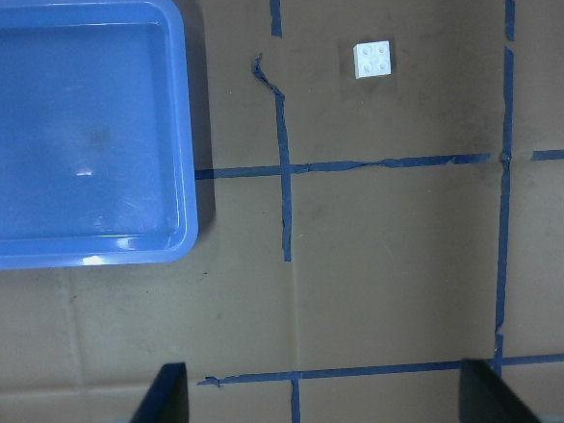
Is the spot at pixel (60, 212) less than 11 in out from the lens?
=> no
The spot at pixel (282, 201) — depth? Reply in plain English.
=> Measured from the camera, the spot at pixel (282, 201) is 18.9 in away.
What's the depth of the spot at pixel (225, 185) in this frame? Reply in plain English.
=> The range from the camera to the spot at pixel (225, 185) is 18.8 in.
